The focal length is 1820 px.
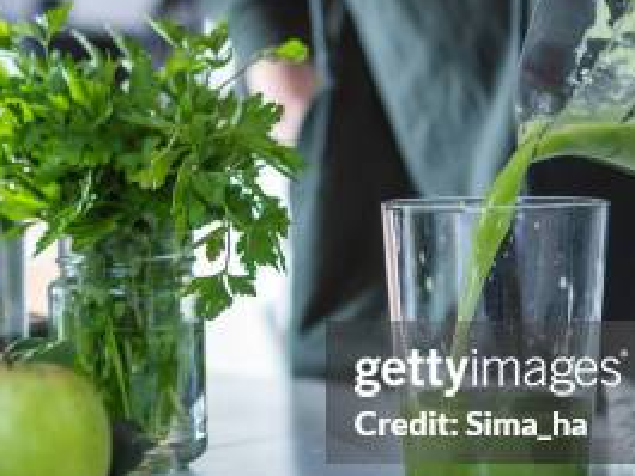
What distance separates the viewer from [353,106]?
6.04ft

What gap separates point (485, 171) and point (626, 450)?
62cm

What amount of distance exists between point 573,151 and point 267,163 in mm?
179

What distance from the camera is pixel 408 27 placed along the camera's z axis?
171 centimetres

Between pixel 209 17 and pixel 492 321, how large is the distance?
3.83 feet

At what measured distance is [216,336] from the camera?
8.44ft

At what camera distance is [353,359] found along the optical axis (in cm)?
155

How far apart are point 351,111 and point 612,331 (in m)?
0.35

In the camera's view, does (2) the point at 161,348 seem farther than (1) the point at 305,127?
No

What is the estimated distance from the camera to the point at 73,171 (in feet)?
3.20

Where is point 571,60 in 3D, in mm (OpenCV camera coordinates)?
(129, -91, 942)

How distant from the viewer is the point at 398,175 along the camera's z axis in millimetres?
1862

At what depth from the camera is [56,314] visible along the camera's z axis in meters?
1.02

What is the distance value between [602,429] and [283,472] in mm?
228

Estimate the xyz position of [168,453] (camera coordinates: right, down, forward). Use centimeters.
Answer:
(-8, 12, 103)

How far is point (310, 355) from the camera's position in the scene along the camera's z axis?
170 cm

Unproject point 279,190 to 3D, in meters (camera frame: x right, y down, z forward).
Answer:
(-0.05, -0.06, 2.30)

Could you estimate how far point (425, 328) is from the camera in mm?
926

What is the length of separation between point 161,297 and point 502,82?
2.39ft

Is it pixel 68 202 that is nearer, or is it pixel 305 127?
pixel 68 202

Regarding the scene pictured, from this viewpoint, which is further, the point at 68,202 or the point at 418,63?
the point at 418,63
